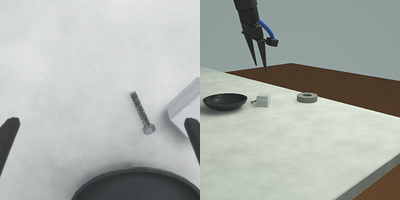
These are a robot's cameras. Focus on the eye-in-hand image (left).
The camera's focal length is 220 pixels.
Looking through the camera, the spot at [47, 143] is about 21.9 centimetres away.
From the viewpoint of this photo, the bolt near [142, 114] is 18.3 centimetres away.
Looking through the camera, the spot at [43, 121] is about 21.2 centimetres away.
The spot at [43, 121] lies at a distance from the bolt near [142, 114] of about 9.4 centimetres.
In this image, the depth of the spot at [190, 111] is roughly 14.6 centimetres.
